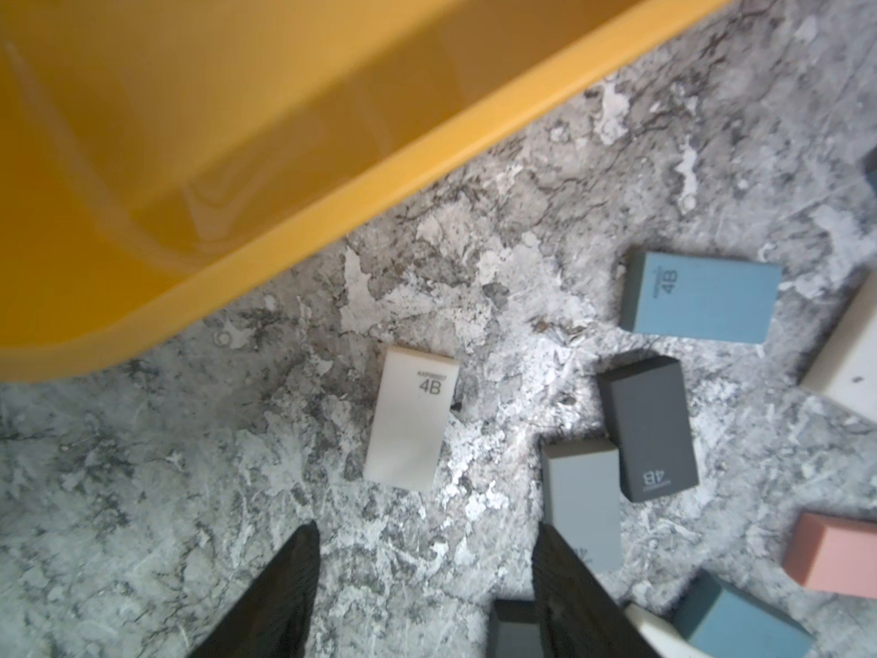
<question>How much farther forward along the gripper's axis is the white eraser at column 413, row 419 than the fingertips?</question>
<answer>0.035 meters</answer>
